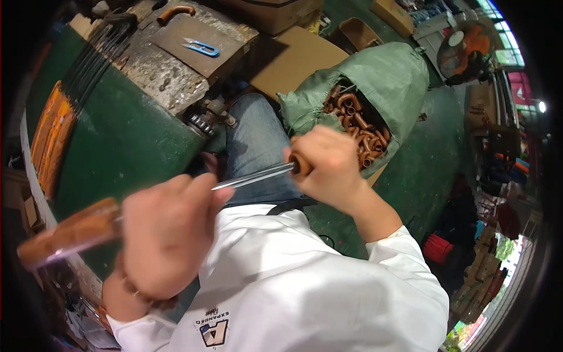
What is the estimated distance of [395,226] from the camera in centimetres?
29.0

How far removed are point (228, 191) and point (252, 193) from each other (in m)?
0.282

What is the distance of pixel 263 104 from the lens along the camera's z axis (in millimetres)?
491

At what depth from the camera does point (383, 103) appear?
20.17 inches

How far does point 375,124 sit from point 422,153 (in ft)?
4.921

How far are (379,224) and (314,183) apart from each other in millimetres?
173

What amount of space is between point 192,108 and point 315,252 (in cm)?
40.1

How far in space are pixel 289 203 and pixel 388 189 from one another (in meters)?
1.387

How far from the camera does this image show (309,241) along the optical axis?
32.2 cm

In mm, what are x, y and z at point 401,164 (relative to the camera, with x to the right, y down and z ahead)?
(1186, -163, 1466)

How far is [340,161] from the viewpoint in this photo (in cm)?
18.5

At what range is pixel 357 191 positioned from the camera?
24.0cm

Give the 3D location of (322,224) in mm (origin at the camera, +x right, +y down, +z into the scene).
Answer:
(335, 339, 1357)

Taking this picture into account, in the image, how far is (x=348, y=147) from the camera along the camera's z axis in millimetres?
192

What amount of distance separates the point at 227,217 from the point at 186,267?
0.296 metres

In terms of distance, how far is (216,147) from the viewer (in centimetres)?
109.0

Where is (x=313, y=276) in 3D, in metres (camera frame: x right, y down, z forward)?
(0.050, 0.142, 0.236)

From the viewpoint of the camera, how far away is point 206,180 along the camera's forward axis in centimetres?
16.0
